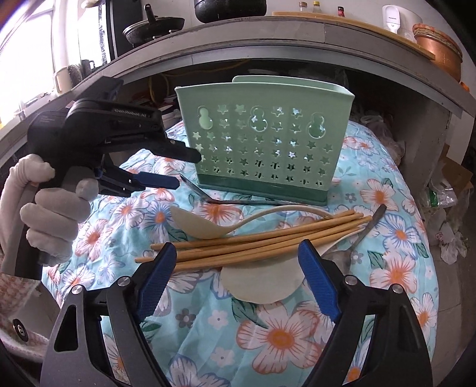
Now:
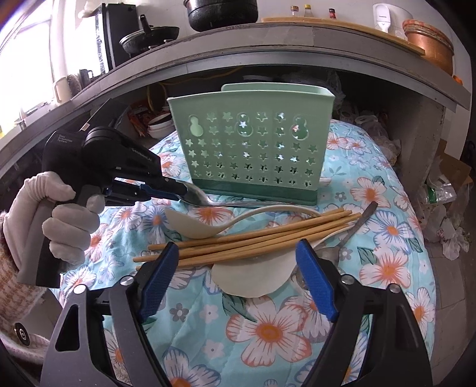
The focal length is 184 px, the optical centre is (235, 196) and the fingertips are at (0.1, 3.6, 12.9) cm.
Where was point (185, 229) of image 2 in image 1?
[191, 228]
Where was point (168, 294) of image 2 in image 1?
[174, 298]
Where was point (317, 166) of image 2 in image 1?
[331, 166]
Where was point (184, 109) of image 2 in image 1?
[193, 99]
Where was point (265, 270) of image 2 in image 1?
[277, 274]
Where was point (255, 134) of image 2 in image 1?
[269, 129]
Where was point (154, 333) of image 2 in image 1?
[160, 340]
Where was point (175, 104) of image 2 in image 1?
[183, 94]
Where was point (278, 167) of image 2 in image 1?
[290, 165]
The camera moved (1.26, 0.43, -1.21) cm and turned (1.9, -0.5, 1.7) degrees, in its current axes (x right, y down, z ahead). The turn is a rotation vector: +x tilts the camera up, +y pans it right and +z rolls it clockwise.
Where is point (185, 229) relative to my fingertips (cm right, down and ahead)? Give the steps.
In image 1: (191, 228)
Lens distortion: small
Without the rotation = (191, 228) rotated by (-1.9, 0.5, -1.7) degrees = (193, 236)
Parallax in x = 193 - 185 = 8 px, too small to triangulate
Depth by eye: about 18.4 cm
Right of the camera: about -5.3 cm
Down from the camera: about 3.4 cm
From the fingertips = (right, down, depth) - fingertips = (-5.3, 3.4, 18.4) - (0.1, 3.6, 12.9) = (-5.4, -0.2, 5.5) cm
Between the fingers? no
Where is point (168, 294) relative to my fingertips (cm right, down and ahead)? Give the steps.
In image 1: (174, 298)
Lens distortion: noticeable, but triangulation still works here
Without the rotation = (174, 298) rotated by (-1.9, 0.5, -1.7) degrees = (178, 308)
Parallax in y = 308 - 294 = 14 px
Pixels from centre = 308 - 196 = 112 px
Depth = (focal length * move down - pixels from centre * move ahead) / parallax = (184 * 0.43 - 112 * (-1.21)) / 14 = (79.12 - (-135.52)) / 14 = 214.64 / 14 = 15.3 cm
Right of the camera: about -6.6 cm
Down from the camera: about 9.6 cm
From the fingertips = (right, down, depth) - fingertips = (-6.6, 9.6, 15.3) - (0.1, 3.6, 12.9) = (-6.7, 6.0, 2.4) cm
Between the fingers? no
